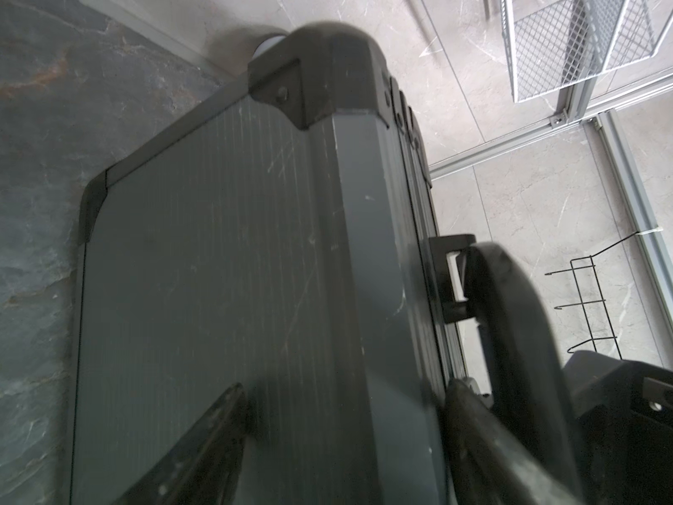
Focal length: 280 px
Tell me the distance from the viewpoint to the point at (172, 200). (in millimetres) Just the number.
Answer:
131
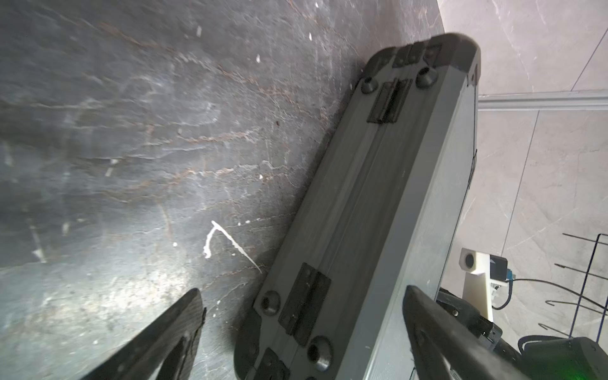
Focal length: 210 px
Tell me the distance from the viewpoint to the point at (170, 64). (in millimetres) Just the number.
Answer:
113
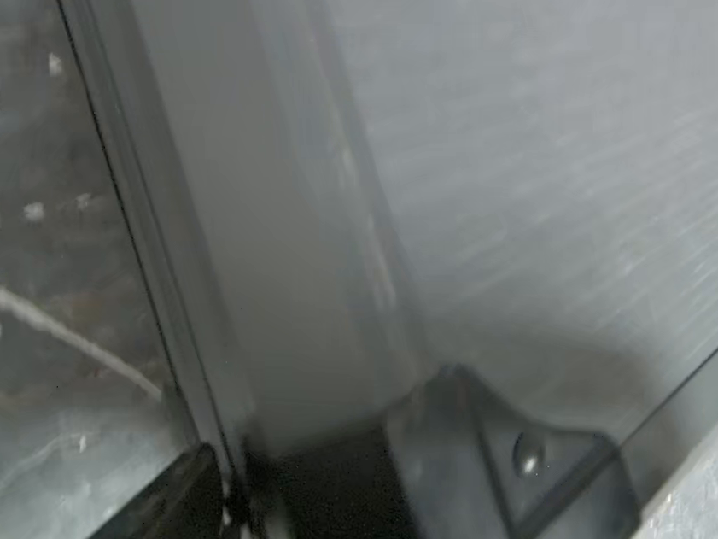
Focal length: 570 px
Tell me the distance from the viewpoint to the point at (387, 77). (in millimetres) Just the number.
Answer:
78
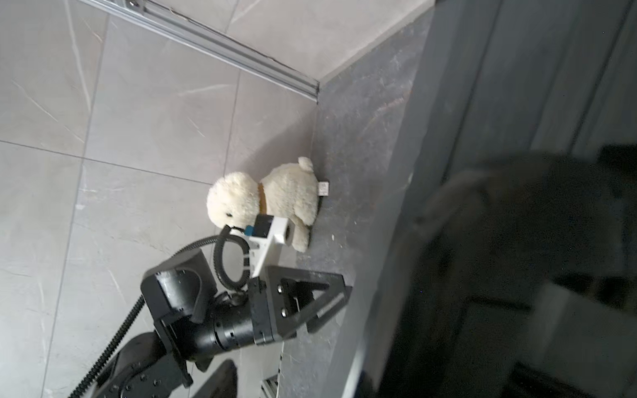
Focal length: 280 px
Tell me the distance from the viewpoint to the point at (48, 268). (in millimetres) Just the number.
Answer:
513
